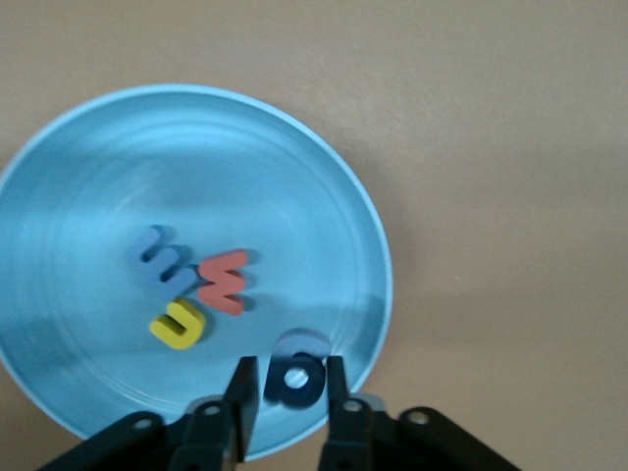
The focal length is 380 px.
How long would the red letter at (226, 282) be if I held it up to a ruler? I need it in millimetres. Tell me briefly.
around 30 mm
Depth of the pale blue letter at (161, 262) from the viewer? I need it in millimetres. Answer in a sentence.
It's 193 mm away.
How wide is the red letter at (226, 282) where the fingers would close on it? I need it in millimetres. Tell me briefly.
About 21 mm, judging by the image.
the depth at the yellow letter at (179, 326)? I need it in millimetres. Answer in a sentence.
It's 207 mm away.
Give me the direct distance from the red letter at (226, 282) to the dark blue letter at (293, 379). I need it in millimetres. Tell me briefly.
Roughly 70 mm.
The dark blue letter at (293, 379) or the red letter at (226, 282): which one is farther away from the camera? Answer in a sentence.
The red letter is deeper.
